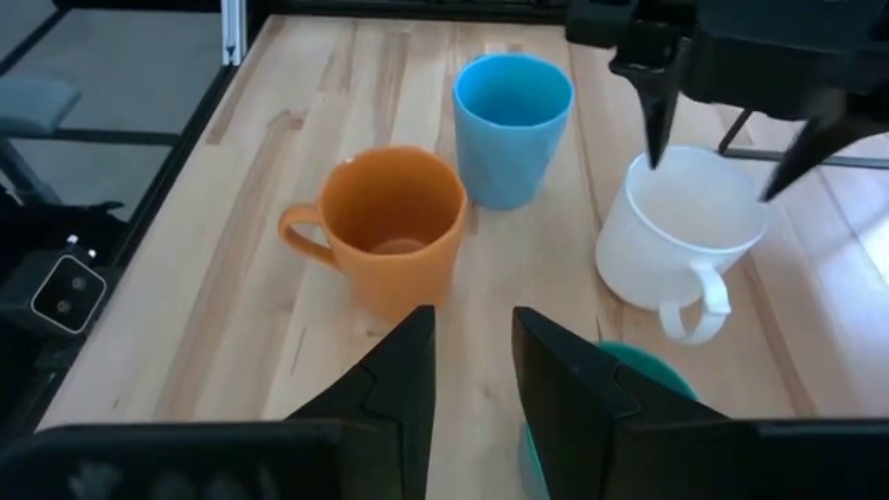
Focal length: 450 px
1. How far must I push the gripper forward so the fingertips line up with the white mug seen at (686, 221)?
206 millimeters.
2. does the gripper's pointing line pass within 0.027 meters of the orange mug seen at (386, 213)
No.
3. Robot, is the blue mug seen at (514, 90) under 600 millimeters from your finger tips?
Yes.
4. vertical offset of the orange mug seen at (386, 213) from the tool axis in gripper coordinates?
31 millimeters down.
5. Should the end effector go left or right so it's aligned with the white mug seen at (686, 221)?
Right.
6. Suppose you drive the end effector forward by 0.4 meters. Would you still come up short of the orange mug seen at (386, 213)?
No.
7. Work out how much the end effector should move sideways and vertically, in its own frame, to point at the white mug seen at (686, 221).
161 millimeters right; 36 millimeters down.
